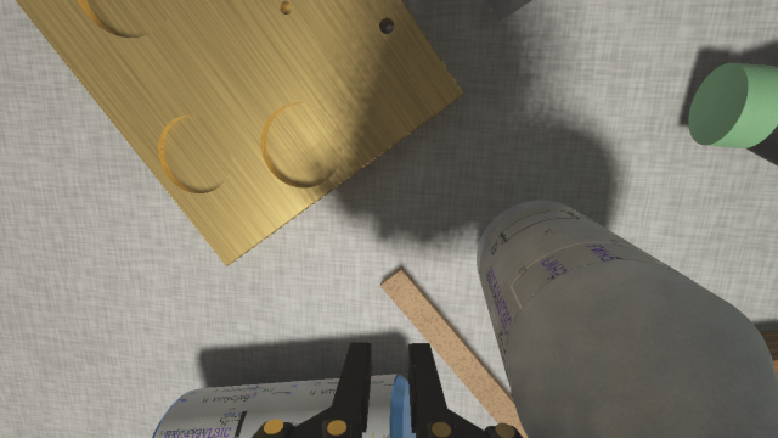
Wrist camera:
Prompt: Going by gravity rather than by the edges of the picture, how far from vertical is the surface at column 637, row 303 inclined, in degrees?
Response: 30 deg

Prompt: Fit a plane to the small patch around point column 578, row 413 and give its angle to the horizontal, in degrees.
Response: 60 deg

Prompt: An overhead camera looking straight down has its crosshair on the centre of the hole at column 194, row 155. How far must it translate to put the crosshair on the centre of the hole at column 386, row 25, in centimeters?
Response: 10.9 centimetres

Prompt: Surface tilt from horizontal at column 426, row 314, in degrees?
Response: 0 deg

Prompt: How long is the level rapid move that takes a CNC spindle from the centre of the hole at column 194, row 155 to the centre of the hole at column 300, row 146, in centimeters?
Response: 5.4 centimetres

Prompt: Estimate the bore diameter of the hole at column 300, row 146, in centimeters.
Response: 3.9 centimetres

